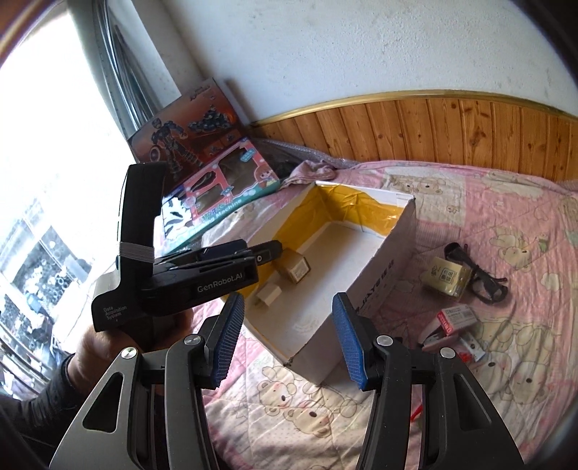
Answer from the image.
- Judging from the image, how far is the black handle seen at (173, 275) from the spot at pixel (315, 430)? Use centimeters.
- 27.4 centimeters
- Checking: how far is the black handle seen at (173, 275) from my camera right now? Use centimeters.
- 13.1 centimeters
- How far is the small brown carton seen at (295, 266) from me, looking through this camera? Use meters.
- 0.416 meters
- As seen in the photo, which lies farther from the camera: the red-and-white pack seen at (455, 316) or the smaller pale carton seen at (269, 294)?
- the smaller pale carton
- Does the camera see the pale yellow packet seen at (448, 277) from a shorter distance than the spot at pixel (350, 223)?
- yes
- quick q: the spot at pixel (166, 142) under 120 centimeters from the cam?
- yes
